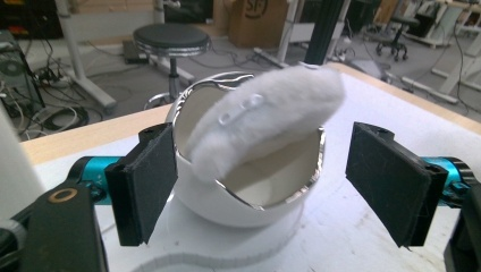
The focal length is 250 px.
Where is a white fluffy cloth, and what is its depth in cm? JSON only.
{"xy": [278, 108], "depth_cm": 13.4}
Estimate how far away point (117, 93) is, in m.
1.583
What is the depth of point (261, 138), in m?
0.138
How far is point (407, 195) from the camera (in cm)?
7.3
